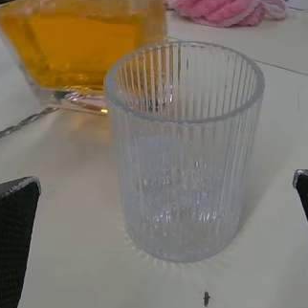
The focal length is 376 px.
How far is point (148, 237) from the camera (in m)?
0.192
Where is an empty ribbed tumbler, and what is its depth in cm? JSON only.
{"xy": [185, 152], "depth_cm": 14.5}
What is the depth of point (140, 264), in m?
0.198
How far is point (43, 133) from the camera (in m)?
0.282
